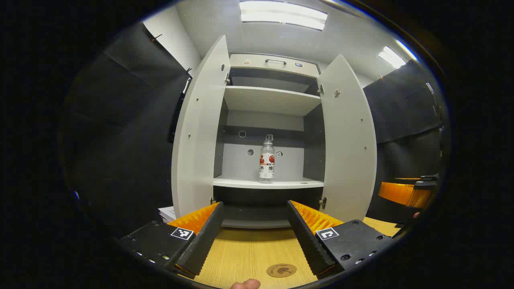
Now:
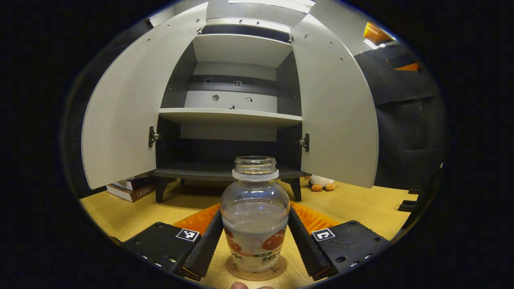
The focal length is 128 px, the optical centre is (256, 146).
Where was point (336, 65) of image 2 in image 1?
[358, 151]
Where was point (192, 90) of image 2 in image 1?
[228, 143]
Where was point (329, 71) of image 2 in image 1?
[351, 154]
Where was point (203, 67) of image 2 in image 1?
[235, 117]
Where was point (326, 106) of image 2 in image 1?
[342, 183]
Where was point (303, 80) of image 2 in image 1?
[329, 148]
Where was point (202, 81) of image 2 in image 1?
[236, 134]
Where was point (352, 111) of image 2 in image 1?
[357, 195]
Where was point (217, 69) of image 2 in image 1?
[249, 120]
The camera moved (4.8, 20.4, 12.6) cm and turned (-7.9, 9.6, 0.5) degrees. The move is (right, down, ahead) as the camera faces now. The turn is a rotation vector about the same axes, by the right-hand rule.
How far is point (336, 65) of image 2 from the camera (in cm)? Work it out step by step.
Match in image 1: (358, 151)
Lens distortion: too large to triangulate
Estimated depth ≈ 21.2 cm
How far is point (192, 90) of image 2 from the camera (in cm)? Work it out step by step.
Match in image 1: (228, 143)
Lens distortion: too large to triangulate
Estimated depth ≈ 53.1 cm
